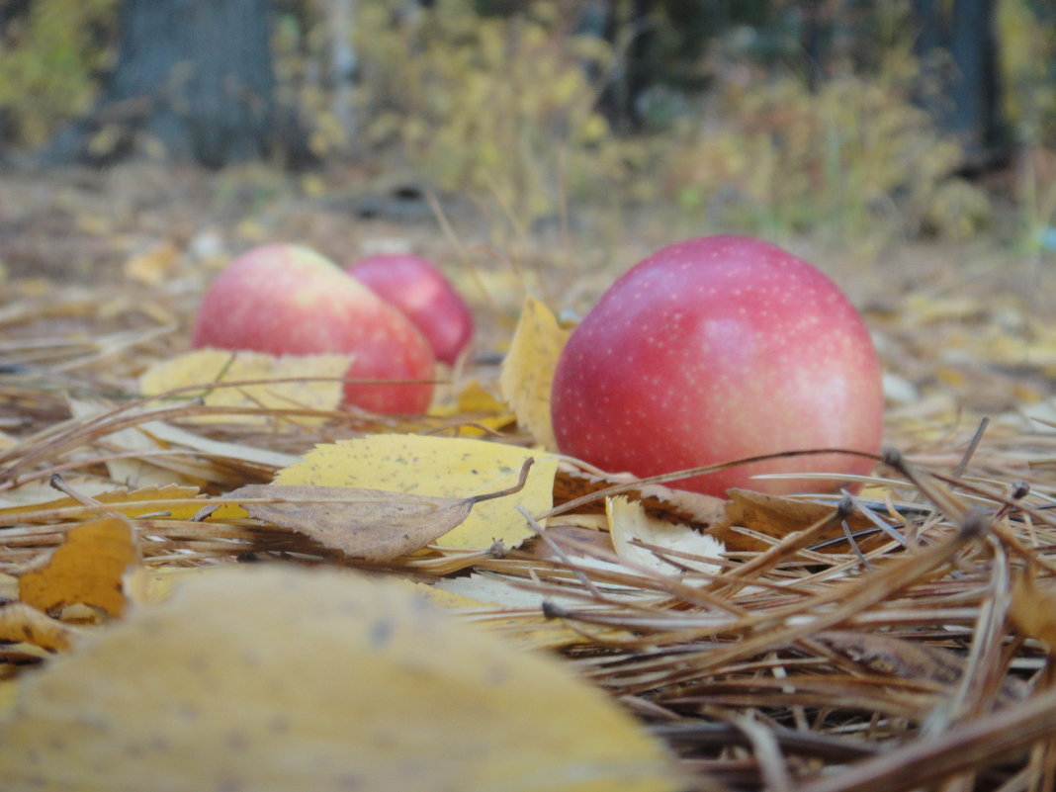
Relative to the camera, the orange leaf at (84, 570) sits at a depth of 19 centimeters.
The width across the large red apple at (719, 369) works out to 7 centimeters.
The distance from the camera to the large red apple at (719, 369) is 26 centimeters.
